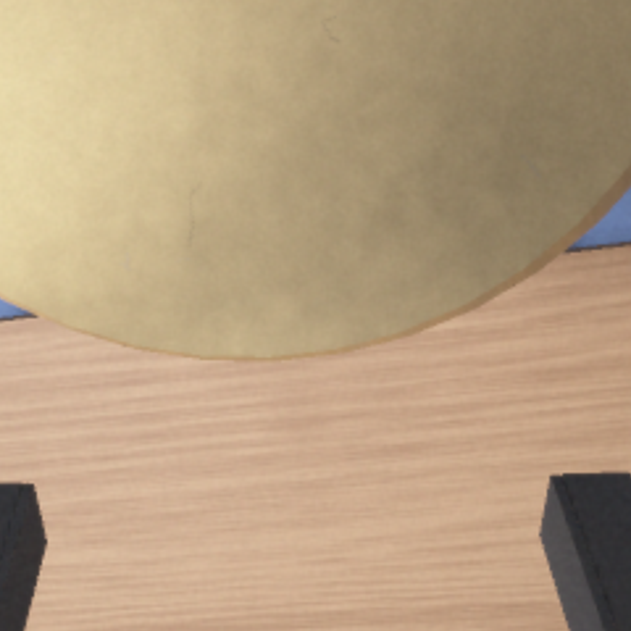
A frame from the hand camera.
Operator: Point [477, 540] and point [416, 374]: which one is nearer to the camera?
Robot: point [416, 374]
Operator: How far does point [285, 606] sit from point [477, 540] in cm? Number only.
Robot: 3.8
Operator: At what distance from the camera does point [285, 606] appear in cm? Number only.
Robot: 17.2
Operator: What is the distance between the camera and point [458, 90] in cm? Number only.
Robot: 7.4
